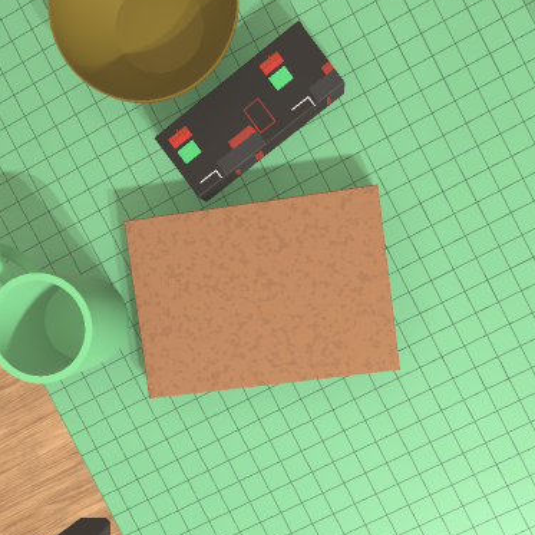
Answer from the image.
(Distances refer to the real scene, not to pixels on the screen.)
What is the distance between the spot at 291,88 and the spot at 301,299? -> 14.4 cm.
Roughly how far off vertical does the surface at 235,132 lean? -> 90°.
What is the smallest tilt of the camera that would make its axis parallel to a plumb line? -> 6°.
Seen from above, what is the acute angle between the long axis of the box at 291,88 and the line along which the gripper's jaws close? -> 37°.
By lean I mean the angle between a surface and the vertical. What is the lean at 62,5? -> 24°.
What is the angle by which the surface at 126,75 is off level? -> 42°.
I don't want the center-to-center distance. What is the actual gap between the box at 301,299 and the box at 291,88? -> 0.8 cm.
